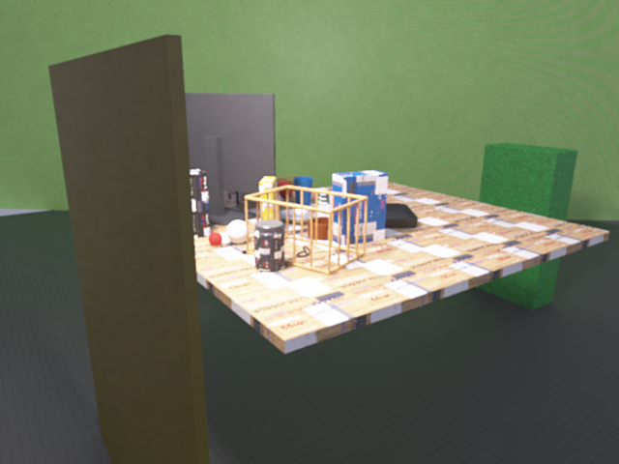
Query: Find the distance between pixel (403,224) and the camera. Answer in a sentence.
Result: The depth is 1.54 m.
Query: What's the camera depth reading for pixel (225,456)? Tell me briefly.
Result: Roughly 1.75 m.
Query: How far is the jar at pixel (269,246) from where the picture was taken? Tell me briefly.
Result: Maybe 1.14 m.
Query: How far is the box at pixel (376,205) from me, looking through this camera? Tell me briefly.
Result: Estimated at 1.38 m.
